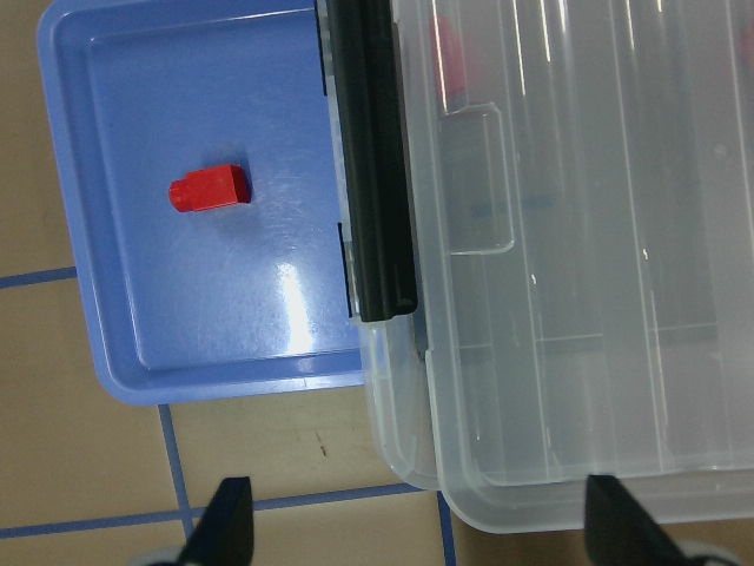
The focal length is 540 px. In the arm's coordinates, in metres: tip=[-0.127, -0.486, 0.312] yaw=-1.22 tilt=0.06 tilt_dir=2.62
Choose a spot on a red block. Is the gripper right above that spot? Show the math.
Red block: at (213, 188)
Where the gripper would land: (410, 301)
Offset right in the picture ~ -0.156 m
Offset up in the picture ~ 0.097 m
Picture right, in the arm's axes = (cos(yaw), sin(yaw)) = (cos(-1.22), sin(-1.22)) = (0.344, -0.939)
Picture up, in the arm's axes = (-sin(yaw), cos(yaw)) = (0.939, 0.344)
Move = offset right * picture right + offset up * picture up = -0.156 * (0.344, -0.939) + 0.097 * (0.939, 0.344) = (0.037, 0.180) m
Target = tip + move = (-0.127, -0.486) + (0.037, 0.180) = (-0.090, -0.306) m
Distance to move = sqrt(0.037**2 + 0.180**2) = 0.184 m
Lined up (within 0.02 m)? 0.184 >= 0.02, so no
